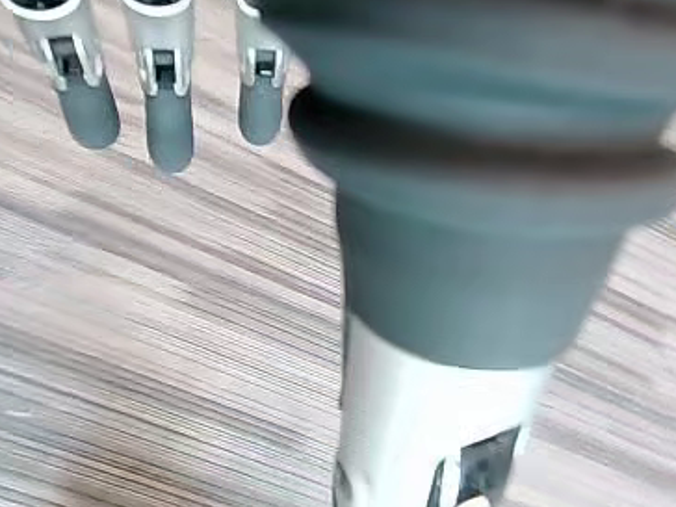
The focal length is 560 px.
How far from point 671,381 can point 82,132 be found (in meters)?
0.811

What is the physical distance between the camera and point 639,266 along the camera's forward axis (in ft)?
2.535

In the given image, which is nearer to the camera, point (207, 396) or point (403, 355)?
point (403, 355)

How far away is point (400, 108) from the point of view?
9.1 cm

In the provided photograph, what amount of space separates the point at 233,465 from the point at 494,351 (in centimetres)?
50.8

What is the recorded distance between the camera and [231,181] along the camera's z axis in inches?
23.06

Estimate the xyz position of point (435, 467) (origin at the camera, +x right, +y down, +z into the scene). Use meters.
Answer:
(0.022, 0.050, 0.136)

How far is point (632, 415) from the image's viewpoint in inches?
29.58

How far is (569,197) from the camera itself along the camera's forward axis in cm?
9.8

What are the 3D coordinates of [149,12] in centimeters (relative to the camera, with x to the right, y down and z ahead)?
(-5.1, -6.5, 14.8)

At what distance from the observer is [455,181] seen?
3.74 inches

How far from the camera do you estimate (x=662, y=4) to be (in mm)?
87

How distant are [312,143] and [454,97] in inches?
0.98

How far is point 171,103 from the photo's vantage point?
0.588 feet

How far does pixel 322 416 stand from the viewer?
0.605 meters

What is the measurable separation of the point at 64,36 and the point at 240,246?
45.0 centimetres

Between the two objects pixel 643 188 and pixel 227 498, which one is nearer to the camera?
pixel 643 188

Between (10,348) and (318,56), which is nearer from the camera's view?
(318,56)

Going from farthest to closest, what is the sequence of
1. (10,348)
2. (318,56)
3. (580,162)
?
(10,348) → (580,162) → (318,56)

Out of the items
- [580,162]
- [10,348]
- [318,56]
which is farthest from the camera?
[10,348]

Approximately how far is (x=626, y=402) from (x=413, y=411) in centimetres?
72.2

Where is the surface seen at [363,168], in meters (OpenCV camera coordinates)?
(0.004, -0.014, 0.094)

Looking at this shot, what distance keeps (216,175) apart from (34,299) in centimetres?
21.7
